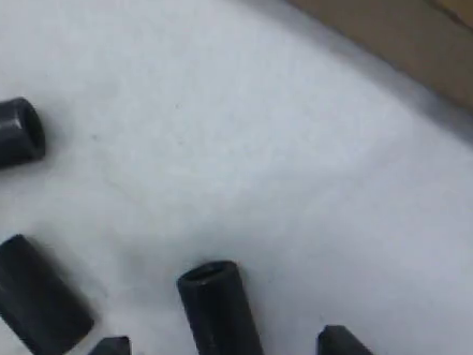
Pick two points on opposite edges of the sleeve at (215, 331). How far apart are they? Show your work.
Real size ~ 1.8 cm
Opposite edges: (193, 338), (253, 319)
Size in pixels = sqrt((253 - 193)**2 + (338 - 319)**2) = 63 px
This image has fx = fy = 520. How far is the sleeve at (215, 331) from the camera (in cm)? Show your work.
Depth = focal length * real size / size in pixels = 520 * 1.8 / 63 = 14.9 cm
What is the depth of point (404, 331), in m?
0.155
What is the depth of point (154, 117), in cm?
14.4
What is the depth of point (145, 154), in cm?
14.5
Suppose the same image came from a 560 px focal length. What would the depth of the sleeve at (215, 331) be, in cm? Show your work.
Depth = focal length * real size / size in pixels = 560 * 1.8 / 63 = 16.0 cm
